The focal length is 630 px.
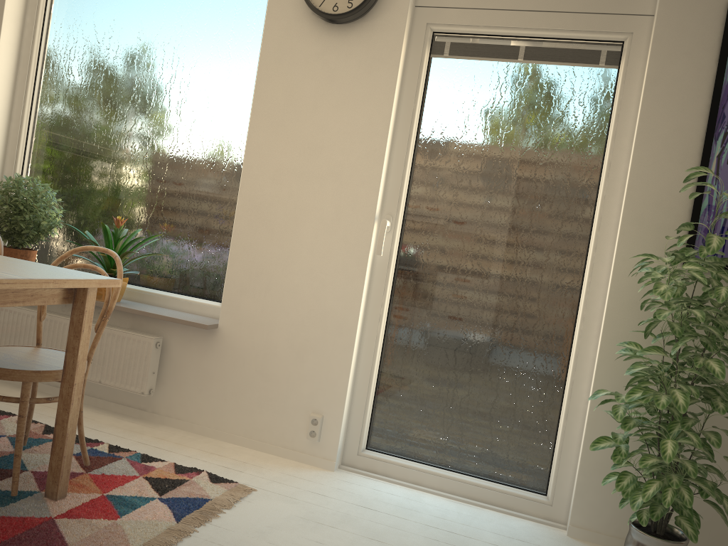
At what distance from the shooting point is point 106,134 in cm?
336

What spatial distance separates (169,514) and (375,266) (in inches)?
51.0

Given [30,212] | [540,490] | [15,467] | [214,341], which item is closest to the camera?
[15,467]

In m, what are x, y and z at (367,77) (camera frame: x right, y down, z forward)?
(0.01, -0.83, 2.75)

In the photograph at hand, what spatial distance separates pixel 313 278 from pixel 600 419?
51.8 inches

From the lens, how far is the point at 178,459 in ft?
8.56

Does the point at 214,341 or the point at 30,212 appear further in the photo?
the point at 30,212

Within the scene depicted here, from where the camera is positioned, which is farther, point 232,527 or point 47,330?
point 47,330

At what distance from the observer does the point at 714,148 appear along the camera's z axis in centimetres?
233

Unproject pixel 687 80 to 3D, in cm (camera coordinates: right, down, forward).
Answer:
(122, -71, 238)

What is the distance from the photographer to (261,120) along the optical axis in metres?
2.90

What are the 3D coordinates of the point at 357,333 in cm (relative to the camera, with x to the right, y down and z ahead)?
(-3, 29, 276)

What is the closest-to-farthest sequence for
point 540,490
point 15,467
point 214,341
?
point 15,467
point 540,490
point 214,341

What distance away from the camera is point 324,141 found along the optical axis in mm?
2805

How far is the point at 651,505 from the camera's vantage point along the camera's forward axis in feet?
6.50

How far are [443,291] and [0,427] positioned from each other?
195cm

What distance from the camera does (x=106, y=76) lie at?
3.37 meters

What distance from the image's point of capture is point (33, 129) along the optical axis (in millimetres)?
3507

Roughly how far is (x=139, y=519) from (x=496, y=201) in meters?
1.81

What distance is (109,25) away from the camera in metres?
3.37

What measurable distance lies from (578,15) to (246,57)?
1.56 meters

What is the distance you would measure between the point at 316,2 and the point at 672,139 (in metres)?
1.58

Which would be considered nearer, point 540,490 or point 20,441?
point 20,441
